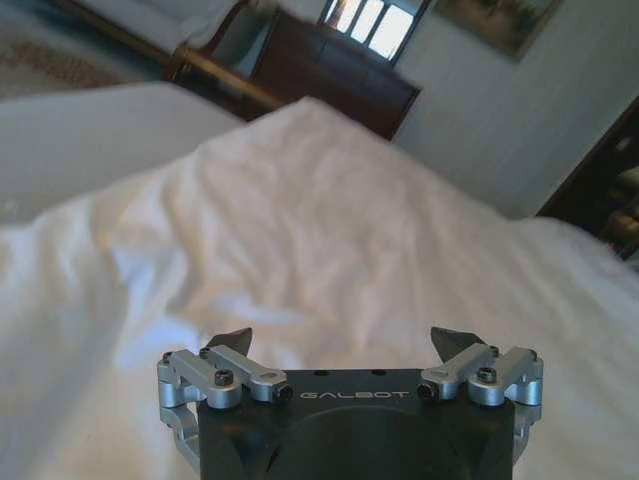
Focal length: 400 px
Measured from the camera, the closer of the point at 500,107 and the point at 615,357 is the point at 615,357.
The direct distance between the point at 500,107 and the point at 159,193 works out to 11.2 feet.
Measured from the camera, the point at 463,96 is 10.6 feet away.
